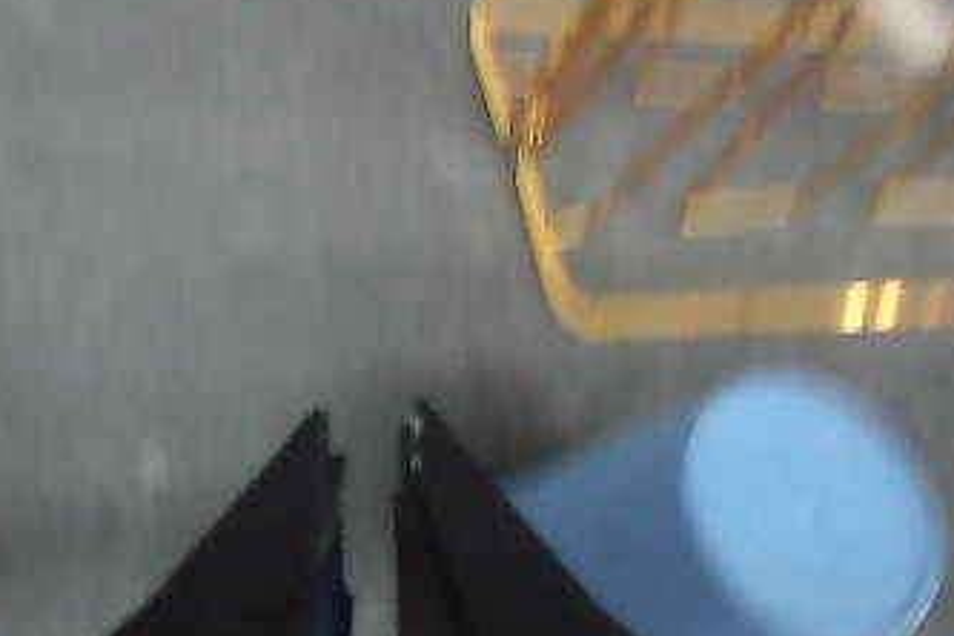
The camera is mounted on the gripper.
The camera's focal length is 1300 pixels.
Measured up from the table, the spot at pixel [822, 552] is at 11.4 cm.
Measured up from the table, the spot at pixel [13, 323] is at 0.0 cm.
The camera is 33.6 cm above the table.
